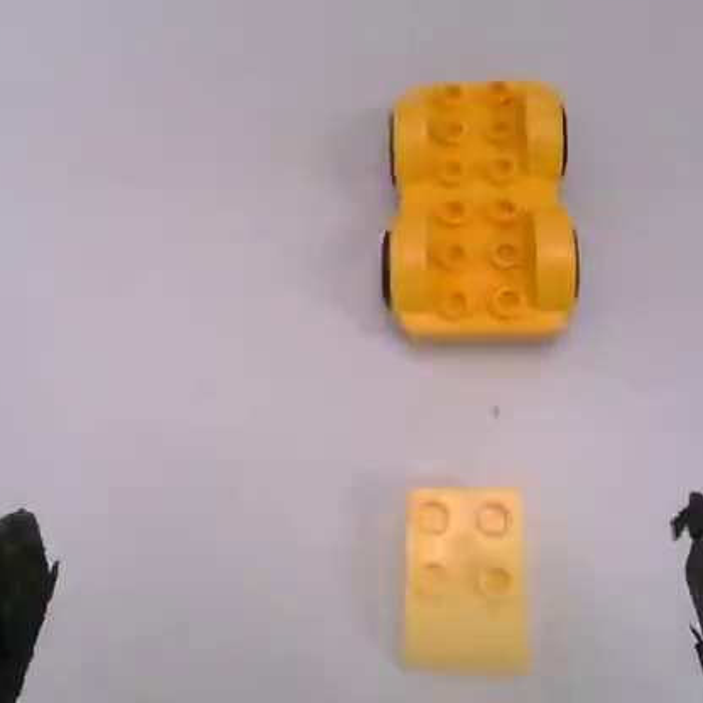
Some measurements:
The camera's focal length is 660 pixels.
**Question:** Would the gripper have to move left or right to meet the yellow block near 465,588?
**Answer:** right

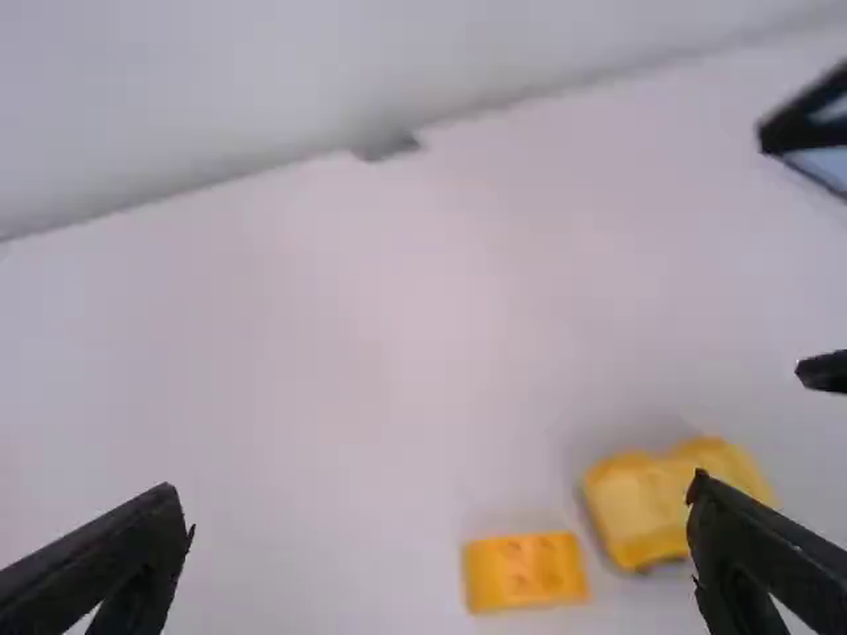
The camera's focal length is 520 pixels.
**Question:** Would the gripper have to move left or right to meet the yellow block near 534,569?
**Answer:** right

